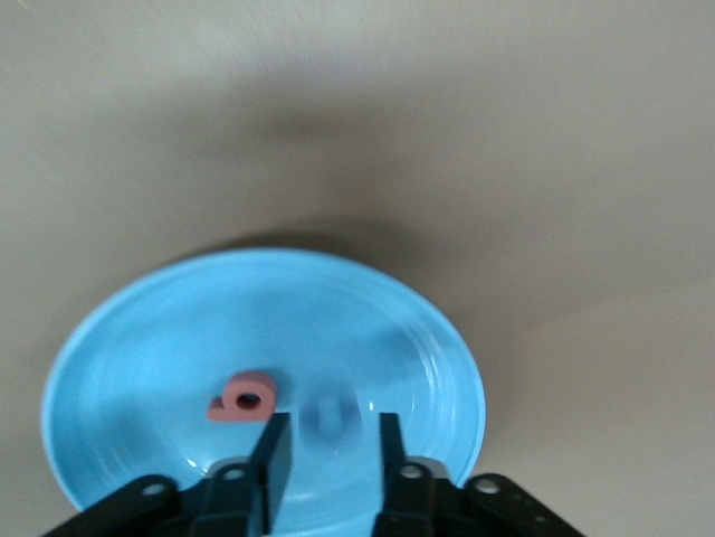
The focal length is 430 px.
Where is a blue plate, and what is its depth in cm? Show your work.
Pixel: (339, 332)
Edge pixels: (56, 362), (484, 418)
Apparent span = sqrt((484 - 56)^2 + (418 - 362)^2) = 432 px
True span: about 18.5 cm
Depth = focal length * true span / apparent span = 430 * 18.5 / 432 = 18.4 cm
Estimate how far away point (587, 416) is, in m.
0.25
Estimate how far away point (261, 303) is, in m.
0.19
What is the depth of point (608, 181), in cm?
19.3
